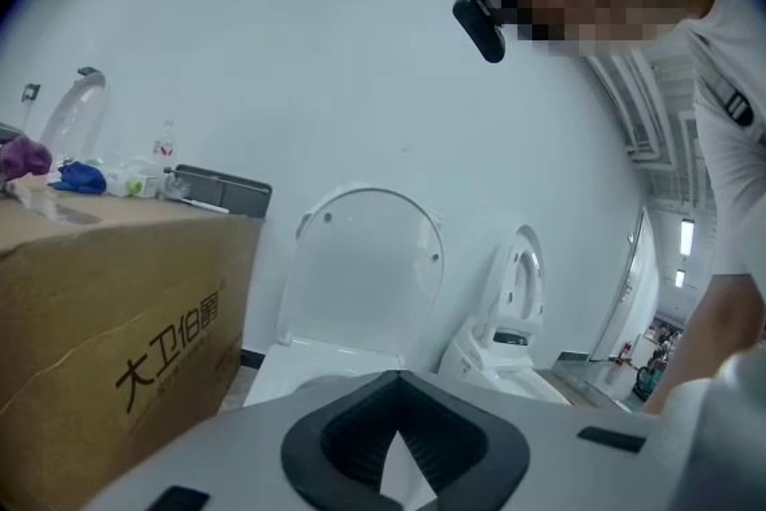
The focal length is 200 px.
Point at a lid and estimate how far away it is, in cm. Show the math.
Location: (366, 268)
Opposite edges: (349, 346), (384, 190)
Apparent size = √((384 - 349)² + (346 - 190)²) = 160 px
Physical size ≈ 38.2 cm
Distance from the camera = focal length × physical size / apparent size = 200 × 38.2 / 160 = 47.8 cm
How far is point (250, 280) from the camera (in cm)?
64.7
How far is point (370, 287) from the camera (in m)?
0.465
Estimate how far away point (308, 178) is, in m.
0.627
